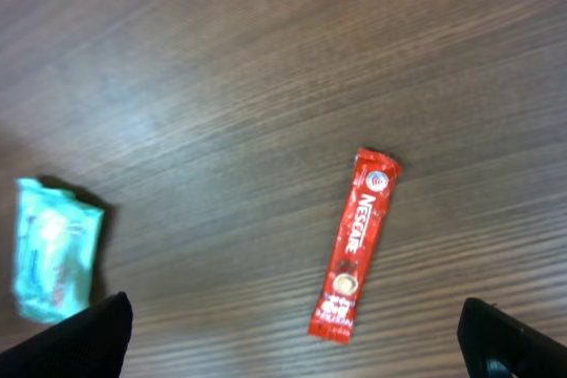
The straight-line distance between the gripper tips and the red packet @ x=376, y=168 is 16.4 cm.
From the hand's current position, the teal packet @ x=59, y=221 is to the left.
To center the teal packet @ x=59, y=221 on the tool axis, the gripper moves 19.9 cm left and 7.2 cm down.
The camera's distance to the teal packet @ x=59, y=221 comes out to 28.3 cm.
